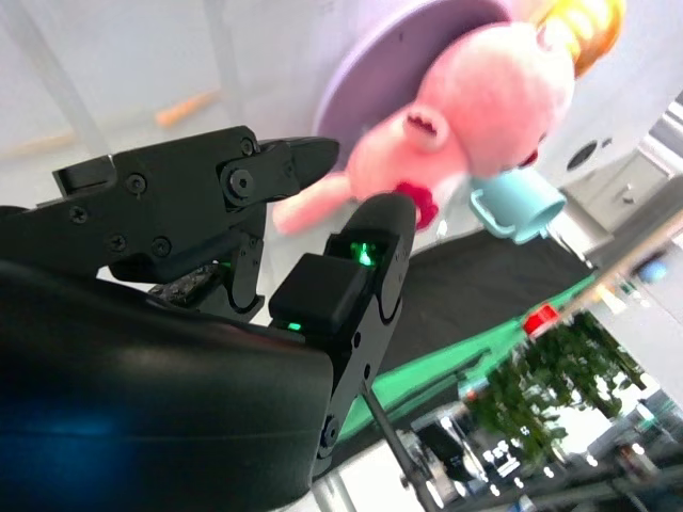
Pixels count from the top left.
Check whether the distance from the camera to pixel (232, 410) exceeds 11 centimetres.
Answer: no
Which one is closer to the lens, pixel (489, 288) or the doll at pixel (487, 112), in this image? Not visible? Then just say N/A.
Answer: the doll at pixel (487, 112)
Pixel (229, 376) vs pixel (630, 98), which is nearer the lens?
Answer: pixel (229, 376)
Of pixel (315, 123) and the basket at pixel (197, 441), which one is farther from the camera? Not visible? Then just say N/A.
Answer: N/A
